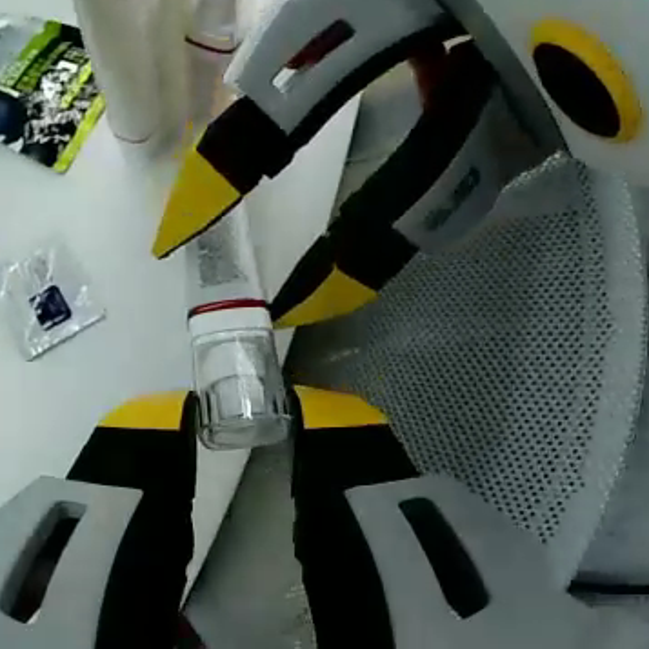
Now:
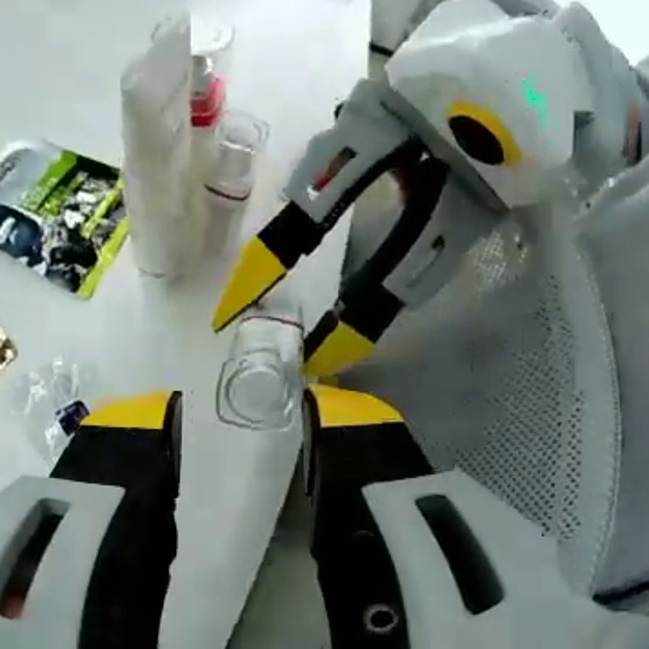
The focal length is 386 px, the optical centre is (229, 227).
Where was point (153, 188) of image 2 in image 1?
[113, 39]
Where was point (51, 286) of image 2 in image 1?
[28, 162]
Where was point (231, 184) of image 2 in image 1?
[214, 34]
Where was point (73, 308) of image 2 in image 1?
[49, 183]
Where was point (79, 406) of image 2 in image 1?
[54, 291]
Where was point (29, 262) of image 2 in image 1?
[6, 140]
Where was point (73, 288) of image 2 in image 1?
[50, 162]
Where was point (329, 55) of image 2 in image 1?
out of view
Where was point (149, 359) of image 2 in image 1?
[128, 236]
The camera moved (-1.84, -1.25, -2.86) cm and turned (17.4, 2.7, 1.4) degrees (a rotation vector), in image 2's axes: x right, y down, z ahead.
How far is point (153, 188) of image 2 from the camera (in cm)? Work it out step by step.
Match in image 1: (113, 39)
Lens distortion: too large to triangulate
Estimated depth ~ 17.0 cm
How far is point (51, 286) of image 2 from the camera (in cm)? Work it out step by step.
Match in image 1: (28, 162)
Lens distortion: too large to triangulate
Estimated depth ~ 26.1 cm
